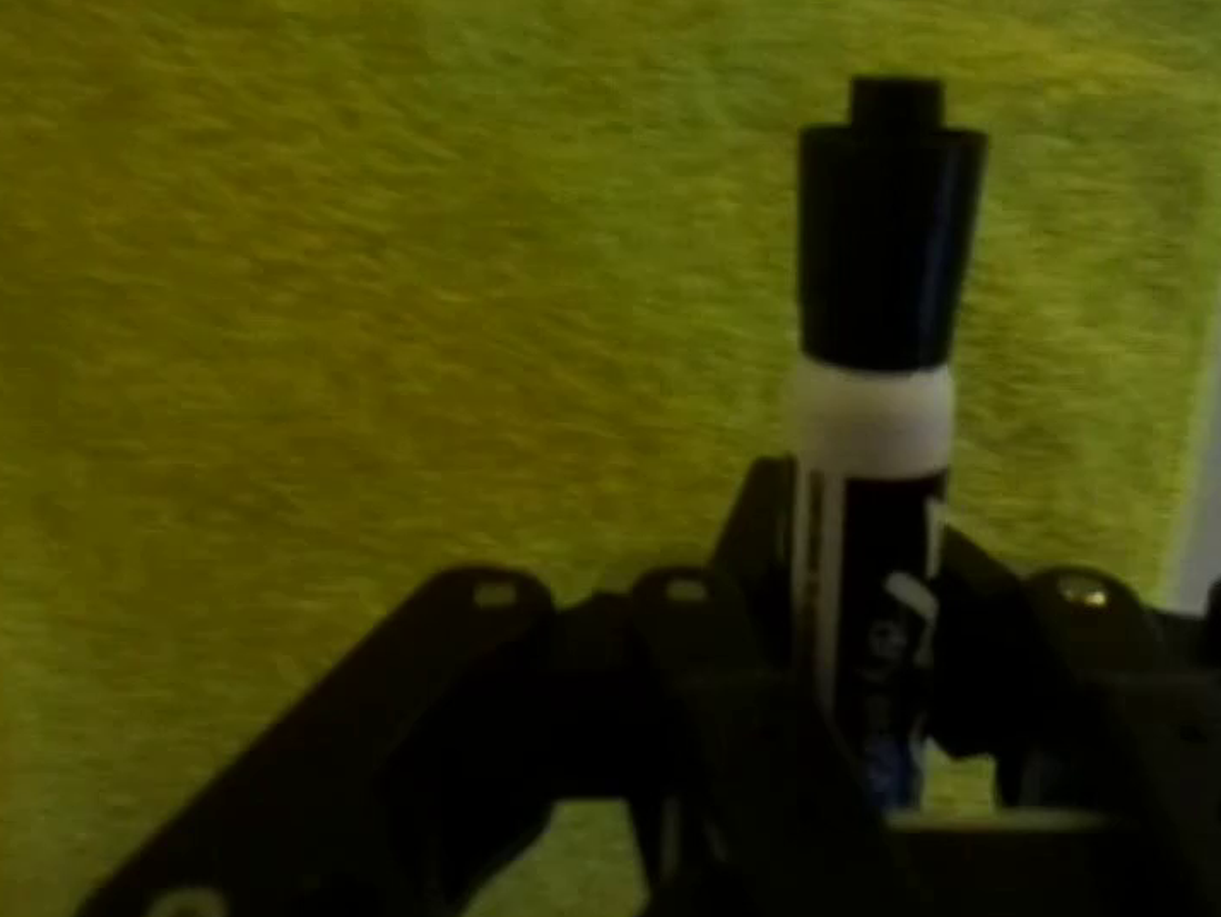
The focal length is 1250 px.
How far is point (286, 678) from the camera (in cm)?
18.7
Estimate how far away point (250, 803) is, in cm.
9.5
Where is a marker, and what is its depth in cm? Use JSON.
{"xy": [893, 163], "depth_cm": 11.3}
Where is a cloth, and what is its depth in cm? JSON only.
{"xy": [147, 112], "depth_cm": 17.2}
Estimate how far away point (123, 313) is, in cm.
17.7
